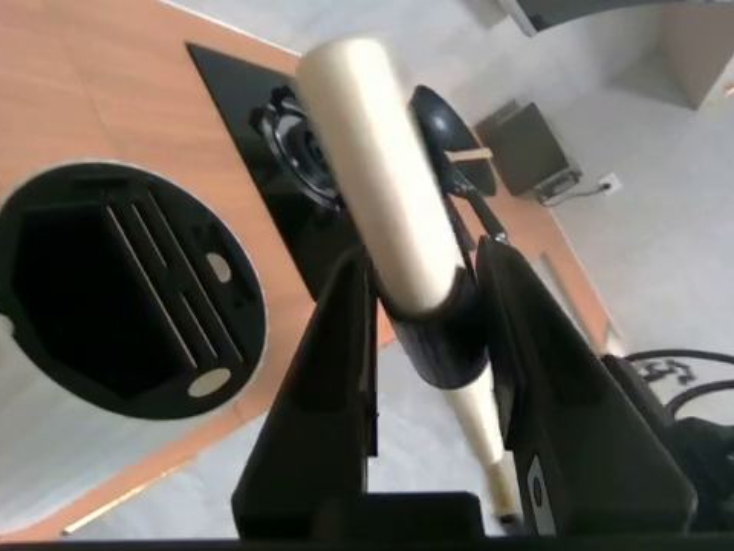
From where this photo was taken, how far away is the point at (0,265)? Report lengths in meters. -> 0.191m
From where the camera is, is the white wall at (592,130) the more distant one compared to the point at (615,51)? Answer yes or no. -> Yes
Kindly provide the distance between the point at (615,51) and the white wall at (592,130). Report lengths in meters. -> 0.348m
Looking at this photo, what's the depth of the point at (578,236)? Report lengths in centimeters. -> 195.4cm
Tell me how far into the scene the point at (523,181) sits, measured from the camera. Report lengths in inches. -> 69.9in
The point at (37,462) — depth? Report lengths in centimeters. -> 22.9cm
